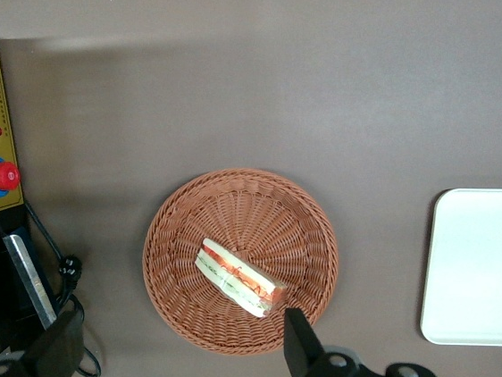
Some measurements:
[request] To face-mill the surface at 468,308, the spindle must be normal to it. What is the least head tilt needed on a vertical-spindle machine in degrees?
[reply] About 1 deg.
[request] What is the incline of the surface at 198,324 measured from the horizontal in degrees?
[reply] About 59 deg.
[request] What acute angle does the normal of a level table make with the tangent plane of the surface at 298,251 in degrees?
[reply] About 87 deg.
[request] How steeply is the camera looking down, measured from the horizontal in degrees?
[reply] About 82 deg.
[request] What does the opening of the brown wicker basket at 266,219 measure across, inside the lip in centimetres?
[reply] About 27 cm.
